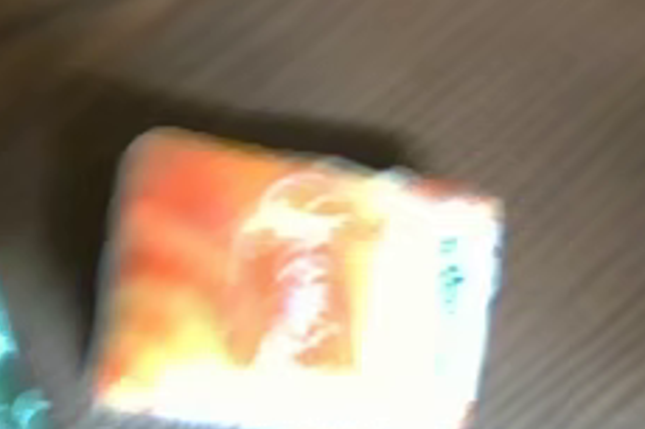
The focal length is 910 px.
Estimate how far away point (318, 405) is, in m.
0.17
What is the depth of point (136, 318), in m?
0.16
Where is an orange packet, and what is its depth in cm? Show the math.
Location: (301, 267)
Edges: (104, 263), (486, 325)
Apparent size = √((486 − 104)² + (325 − 263)²) = 387 px
Physical size ≈ 7.4 cm
Depth = focal length × physical size / apparent size = 910 × 7.4 / 387 = 17.4 cm
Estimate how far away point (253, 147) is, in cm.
20.2
